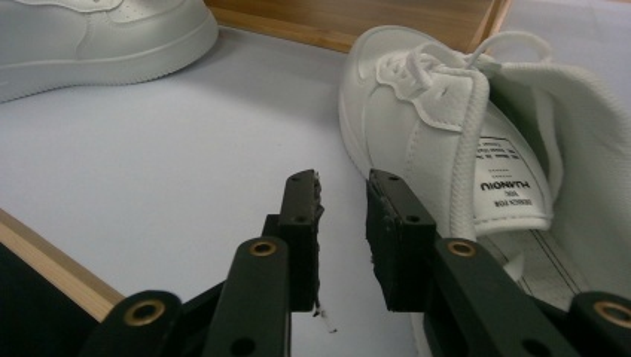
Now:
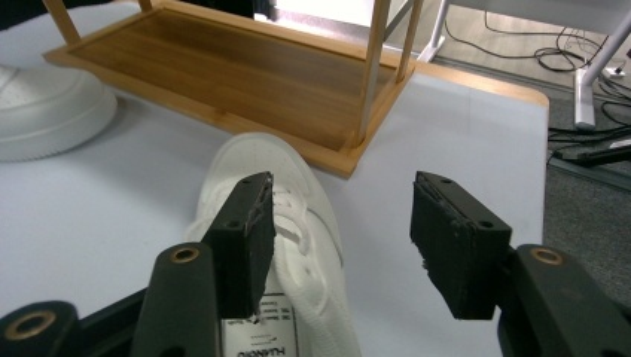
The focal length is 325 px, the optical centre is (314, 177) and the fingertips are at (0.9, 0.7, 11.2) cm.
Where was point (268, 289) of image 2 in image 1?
[487, 132]
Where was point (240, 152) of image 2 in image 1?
[380, 39]
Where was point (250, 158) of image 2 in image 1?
[398, 42]
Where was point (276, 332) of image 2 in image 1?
[511, 168]
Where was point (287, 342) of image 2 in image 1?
[527, 178]
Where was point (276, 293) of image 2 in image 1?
[496, 137]
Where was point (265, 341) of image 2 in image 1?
[505, 174]
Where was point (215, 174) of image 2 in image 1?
[361, 58]
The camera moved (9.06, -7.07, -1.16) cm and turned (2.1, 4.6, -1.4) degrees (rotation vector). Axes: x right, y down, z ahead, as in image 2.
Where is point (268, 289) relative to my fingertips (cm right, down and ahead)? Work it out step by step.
In image 1: (487, 132)
Lens distortion: small
Without the rotation = (487, 132) rotated by (-2.1, -4.6, 1.4) degrees = (455, 149)
Disparity in x = 455 - 268 = 187 px
Pixels from centre = 455 - 314 = 141 px
Depth = (focal length * move right - pixels from centre * move ahead) / disparity = (325 * 9.06 - 141 * (-1.16)) / 187 = (2944.5 - (-163.56)) / 187 = 3108.06 / 187 = 16.6 cm
Right of the camera = (x - centre x) * depth / focal length = (268 - 314) * 16.6 / 325 = -2.3 cm
Down from the camera = (y - centre y) * depth / focal length = (289 - 177) * 16.6 / 325 = 5.7 cm
Offset = (right, down, depth) - fingertips = (-2.3, 5.7, 16.6) - (0.9, 0.7, 11.2) = (-3.2, 5.0, 5.4) cm
Is that point where the fingertips would close? no
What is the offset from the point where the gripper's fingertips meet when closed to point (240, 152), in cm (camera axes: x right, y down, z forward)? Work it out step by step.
In image 1: (380, 39)
Lens distortion: small
Without the rotation = (380, 39) rotated by (-2.1, -4.6, 1.4) degrees = (356, 56)
Disparity in x = 356 - 240 = 116 px
Pixels from centre = 356 - 314 = 42 px
Depth = (focal length * move right - pixels from centre * move ahead) / disparity = (325 * 9.06 - 42 * (-1.16)) / 116 = (2944.5 - (-48.72)) / 116 = 2993.22 / 116 = 25.8 cm
Right of the camera = (x - centre x) * depth / focal length = (240 - 314) * 25.8 / 325 = -5.9 cm
Down from the camera = (y - centre y) * depth / focal length = (152 - 177) * 25.8 / 325 = -2.0 cm
Offset = (right, down, depth) - fingertips = (-5.9, -2.0, 25.8) - (0.9, 0.7, 11.2) = (-6.8, -2.7, 14.6) cm
Is that point where the fingertips would close? no
